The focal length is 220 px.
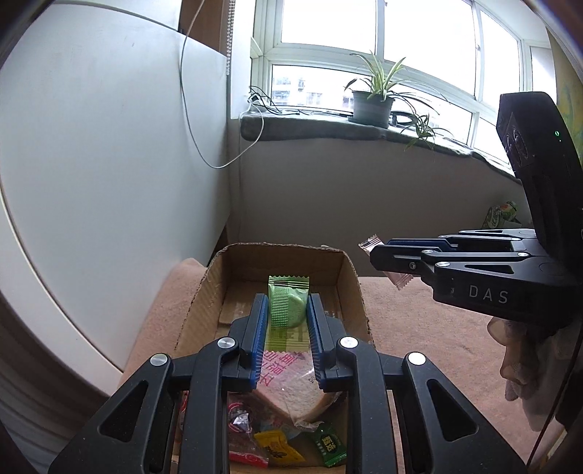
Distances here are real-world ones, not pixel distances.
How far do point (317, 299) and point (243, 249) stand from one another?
19.4cm

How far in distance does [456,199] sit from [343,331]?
907 mm

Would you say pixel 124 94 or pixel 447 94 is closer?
pixel 124 94

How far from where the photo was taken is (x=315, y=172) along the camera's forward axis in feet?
2.199

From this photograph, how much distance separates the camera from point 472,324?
0.250 m

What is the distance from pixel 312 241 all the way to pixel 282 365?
666mm

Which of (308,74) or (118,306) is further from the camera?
(308,74)

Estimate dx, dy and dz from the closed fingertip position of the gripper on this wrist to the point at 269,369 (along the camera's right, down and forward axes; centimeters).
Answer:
(-1.4, 6.9, 3.2)

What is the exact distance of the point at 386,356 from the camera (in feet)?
0.237

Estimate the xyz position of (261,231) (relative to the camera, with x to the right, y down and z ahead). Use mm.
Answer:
(-92, -40, 799)

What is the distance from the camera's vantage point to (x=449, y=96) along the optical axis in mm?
1034

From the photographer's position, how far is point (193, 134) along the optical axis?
1.265ft

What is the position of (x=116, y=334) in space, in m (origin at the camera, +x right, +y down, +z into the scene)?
(-0.202, 0.108, 0.191)

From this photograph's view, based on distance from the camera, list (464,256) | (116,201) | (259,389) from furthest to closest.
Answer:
(116,201)
(259,389)
(464,256)

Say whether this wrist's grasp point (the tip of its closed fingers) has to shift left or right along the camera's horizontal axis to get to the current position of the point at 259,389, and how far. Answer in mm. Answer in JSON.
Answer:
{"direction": "left", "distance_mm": 22}

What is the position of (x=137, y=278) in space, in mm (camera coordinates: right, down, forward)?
(-200, 49, 250)

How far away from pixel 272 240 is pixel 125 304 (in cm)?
62.3

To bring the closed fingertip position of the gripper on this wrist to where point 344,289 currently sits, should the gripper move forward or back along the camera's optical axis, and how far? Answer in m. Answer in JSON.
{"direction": "forward", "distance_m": 0.146}

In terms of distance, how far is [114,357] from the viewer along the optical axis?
17.7 centimetres

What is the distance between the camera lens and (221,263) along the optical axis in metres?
0.282

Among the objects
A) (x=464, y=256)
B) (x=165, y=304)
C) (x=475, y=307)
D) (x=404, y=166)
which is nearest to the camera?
(x=475, y=307)

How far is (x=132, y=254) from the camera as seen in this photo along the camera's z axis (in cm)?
23.6

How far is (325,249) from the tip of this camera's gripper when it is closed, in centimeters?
16.6

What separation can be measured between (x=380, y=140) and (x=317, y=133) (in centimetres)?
20.0

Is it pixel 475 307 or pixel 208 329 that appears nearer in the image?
pixel 475 307

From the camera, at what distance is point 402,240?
0.160 meters

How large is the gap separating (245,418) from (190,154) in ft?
1.410
